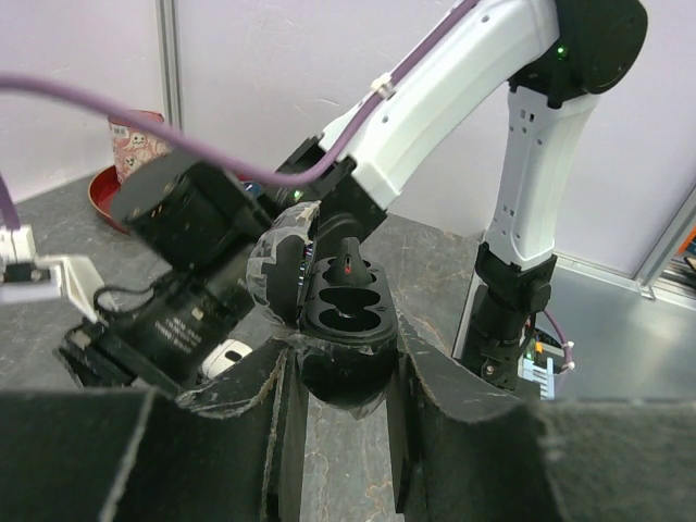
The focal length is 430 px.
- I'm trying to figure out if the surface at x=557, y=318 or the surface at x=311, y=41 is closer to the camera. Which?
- The surface at x=557, y=318.
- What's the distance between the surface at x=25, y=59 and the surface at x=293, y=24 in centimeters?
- 43.2 cm.
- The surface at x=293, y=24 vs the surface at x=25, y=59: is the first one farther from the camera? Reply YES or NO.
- YES.
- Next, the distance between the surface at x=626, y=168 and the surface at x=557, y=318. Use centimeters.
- 28.4 cm.
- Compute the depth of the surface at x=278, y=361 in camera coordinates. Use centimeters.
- 9.6 cm.
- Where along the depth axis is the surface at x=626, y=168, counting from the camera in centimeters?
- 69.7 cm.
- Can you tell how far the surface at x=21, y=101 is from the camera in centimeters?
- 66.1 cm.
